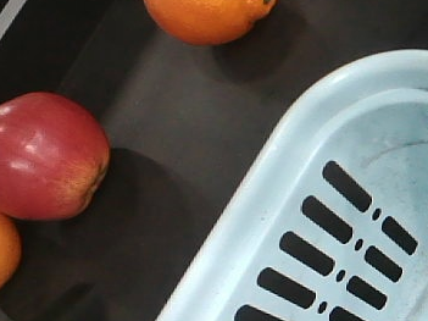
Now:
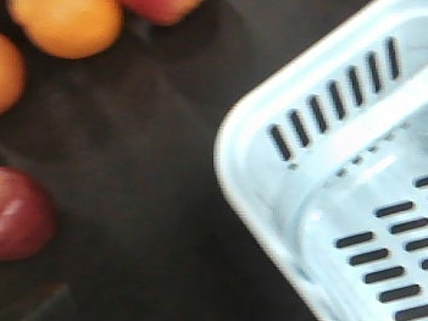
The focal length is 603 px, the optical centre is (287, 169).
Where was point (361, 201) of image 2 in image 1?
out of view
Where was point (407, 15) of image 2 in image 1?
[338, 121]
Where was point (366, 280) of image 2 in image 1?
out of view
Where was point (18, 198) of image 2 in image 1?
out of view
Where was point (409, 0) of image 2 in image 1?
[332, 98]
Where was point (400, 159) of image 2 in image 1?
out of view
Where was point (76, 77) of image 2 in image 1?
out of view
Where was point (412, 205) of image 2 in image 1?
out of view
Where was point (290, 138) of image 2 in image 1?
out of view
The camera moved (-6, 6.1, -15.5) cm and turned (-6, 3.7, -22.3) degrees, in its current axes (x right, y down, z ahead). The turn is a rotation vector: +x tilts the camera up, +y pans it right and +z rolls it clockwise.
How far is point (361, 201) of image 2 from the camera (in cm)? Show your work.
Match in image 1: out of view, so can't triangulate
Estimated depth ≈ 47.7 cm
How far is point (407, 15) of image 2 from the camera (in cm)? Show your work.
Match in image 1: (338, 121)
Lens distortion: small
Without the rotation = (338, 121) rotated by (6, -3.7, 22.3) degrees = (327, 74)
Shift in x = 327 - 407 = -80 px
Pixels from centre = 327 - 287 = 40 px
Depth = (focal length * move right - pixels from centre * move ahead) / shift = (603 * (-6) - 40 * (-15.5)) / (-80) = (-3618 - (-620)) / (-80) = -2998 / (-80) = 37.5 cm
